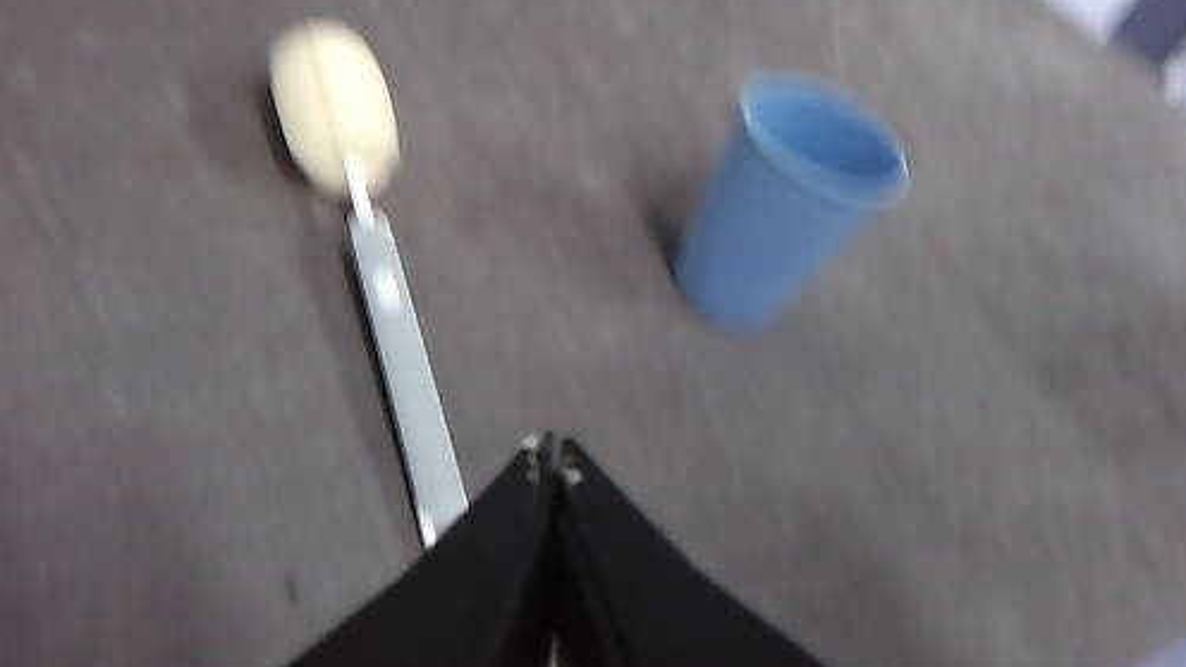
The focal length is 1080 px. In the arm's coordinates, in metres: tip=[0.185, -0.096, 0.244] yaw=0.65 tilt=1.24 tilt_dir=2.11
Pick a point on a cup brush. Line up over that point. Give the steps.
Cup brush: at (371, 259)
Going straight down, the gripper lands: below the image
Gap right in the image ≈ -0.012 m
Gap up in the image ≈ 0.272 m
Image right, in the arm's axes = (cos(yaw), sin(yaw)) = (cos(0.65), sin(0.65)) = (0.796, 0.605)
Image up, in the arm's axes = (-sin(yaw), cos(yaw)) = (-0.605, 0.796)
Move = gap right * image right + gap up * image up = -0.012 * (0.796, 0.605) + 0.272 * (-0.605, 0.796) = (-0.174, 0.209) m
Target = tip + move = (0.185, -0.096) + (-0.174, 0.209) = (0.011, 0.113) m
Distance to move = sqrt((-0.174)^2 + 0.209^2) = 0.272 m
Lined up before the move (within 0.02 m)? 0.272 >= 0.02, so no
